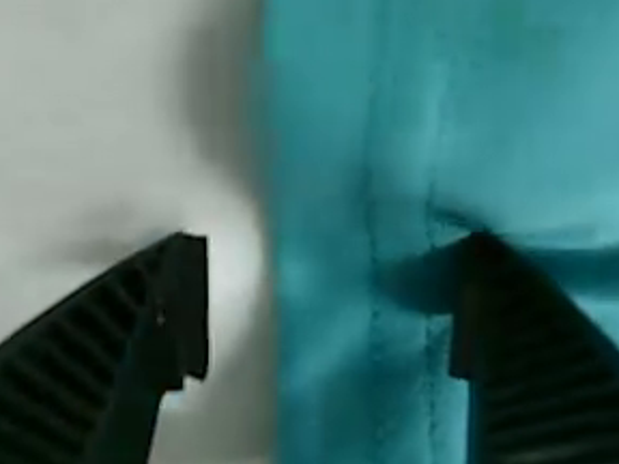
the surface at x=72, y=456 further from lens than the surface at x=218, y=267
Yes or no? Answer: No.
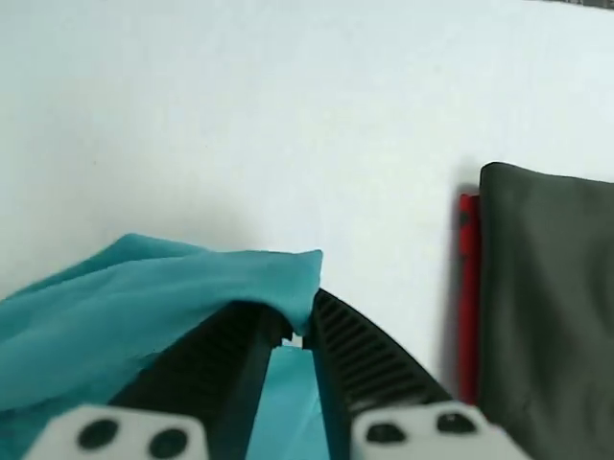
the surface at x=375, y=360 further from lens than the surface at x=415, y=59
Yes or no? Answer: No.
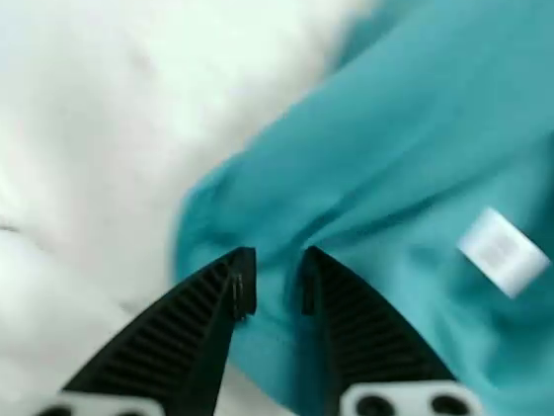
the surface at x=465, y=353 further from lens than the surface at x=202, y=102
Yes or no? Answer: No.
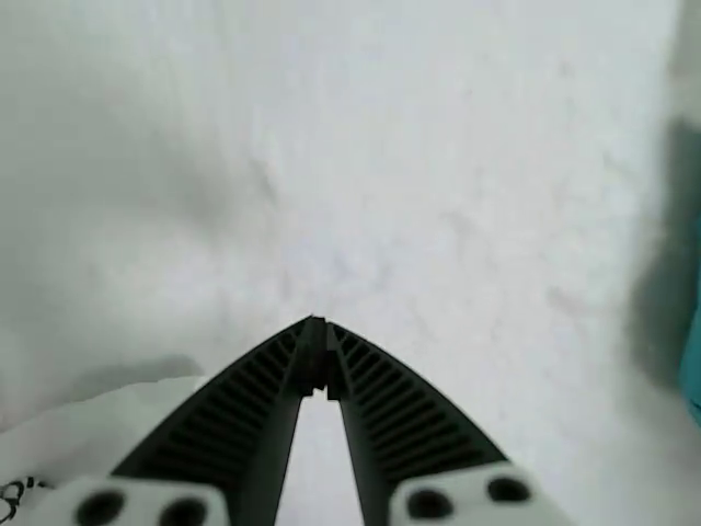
the surface at x=402, y=424 further from lens than the surface at x=471, y=329
Yes or no? Answer: No.
